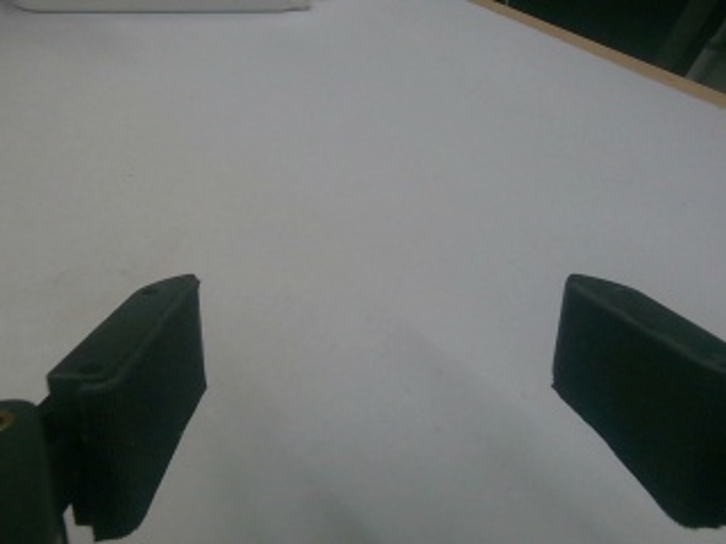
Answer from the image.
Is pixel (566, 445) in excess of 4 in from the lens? Yes
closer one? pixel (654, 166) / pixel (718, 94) pixel (654, 166)
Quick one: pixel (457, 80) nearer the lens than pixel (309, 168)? No
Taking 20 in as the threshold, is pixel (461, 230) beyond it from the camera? No
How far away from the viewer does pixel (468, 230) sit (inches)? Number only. 9.2
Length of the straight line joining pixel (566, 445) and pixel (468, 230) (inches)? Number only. 4.1
